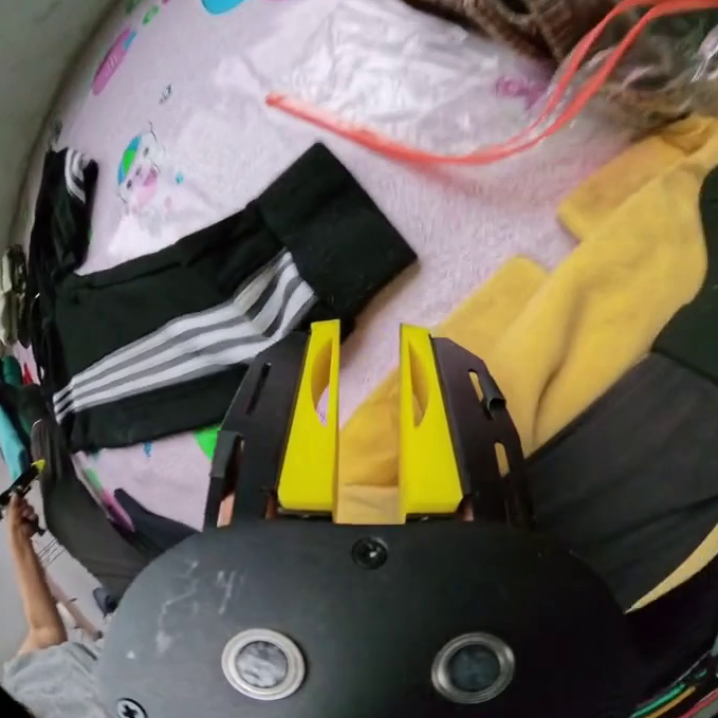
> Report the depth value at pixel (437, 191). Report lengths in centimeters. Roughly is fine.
The camera is 18 centimeters from pixel (437, 191).
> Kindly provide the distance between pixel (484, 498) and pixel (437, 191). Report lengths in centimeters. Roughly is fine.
That's roughly 19 centimeters.
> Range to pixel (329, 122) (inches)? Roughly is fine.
7 inches from the camera.
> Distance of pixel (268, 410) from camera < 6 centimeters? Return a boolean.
False
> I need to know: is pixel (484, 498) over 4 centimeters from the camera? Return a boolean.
True
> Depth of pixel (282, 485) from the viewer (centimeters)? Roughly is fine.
6 centimeters from the camera.
